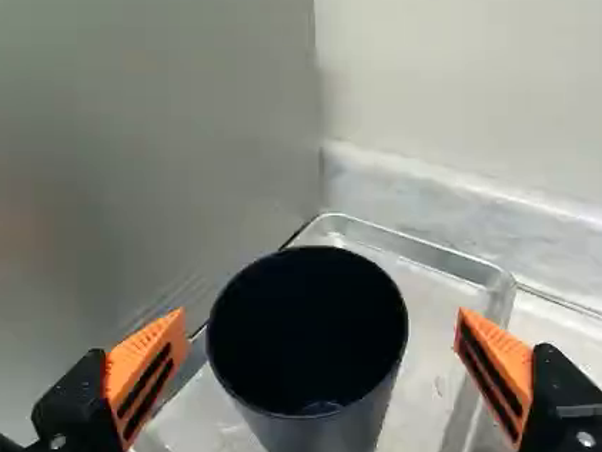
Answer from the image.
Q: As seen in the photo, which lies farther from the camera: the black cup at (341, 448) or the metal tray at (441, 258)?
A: The metal tray.
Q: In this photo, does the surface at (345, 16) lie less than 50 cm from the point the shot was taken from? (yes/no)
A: yes
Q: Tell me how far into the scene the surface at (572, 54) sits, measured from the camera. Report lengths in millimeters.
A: It's roughly 271 mm from the lens.
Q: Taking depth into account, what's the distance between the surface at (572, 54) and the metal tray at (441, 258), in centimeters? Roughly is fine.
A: 22 cm
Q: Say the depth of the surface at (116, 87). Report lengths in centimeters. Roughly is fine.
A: The surface at (116, 87) sits about 19 cm away.
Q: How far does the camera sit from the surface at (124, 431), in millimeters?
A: I'd estimate 121 mm.
